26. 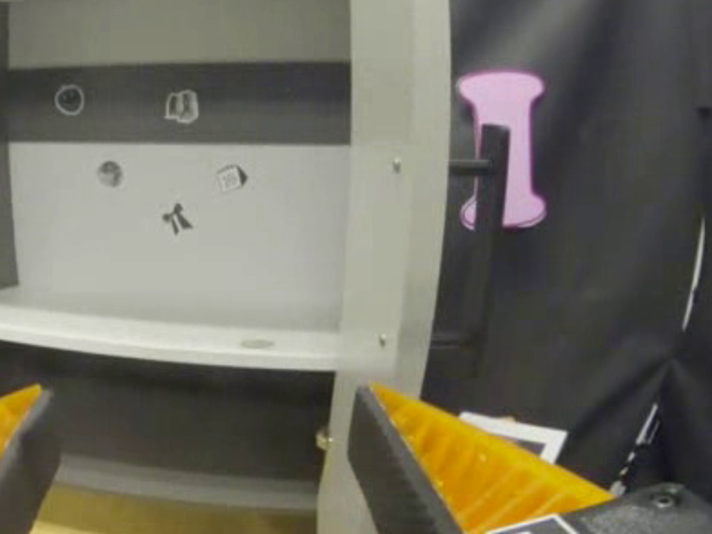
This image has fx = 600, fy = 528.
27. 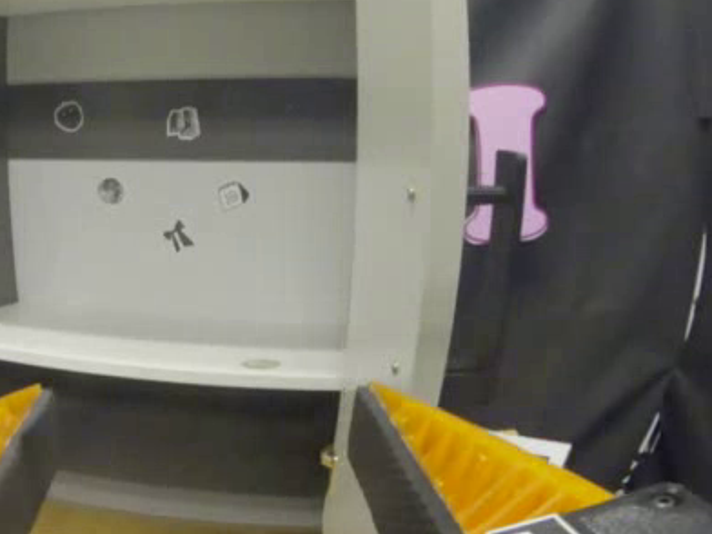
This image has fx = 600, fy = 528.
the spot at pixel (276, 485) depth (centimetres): 74
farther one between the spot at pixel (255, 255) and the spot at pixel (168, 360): spot at pixel (255, 255)
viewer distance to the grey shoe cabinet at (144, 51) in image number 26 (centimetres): 72
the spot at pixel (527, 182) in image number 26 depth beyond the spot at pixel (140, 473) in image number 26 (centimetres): 33
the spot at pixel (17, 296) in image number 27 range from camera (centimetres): 79
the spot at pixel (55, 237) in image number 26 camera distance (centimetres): 79
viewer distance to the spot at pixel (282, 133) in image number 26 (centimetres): 79
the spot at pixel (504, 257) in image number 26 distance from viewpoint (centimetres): 111
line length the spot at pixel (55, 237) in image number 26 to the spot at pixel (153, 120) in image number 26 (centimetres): 26
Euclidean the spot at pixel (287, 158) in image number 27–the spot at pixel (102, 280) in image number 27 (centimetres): 34
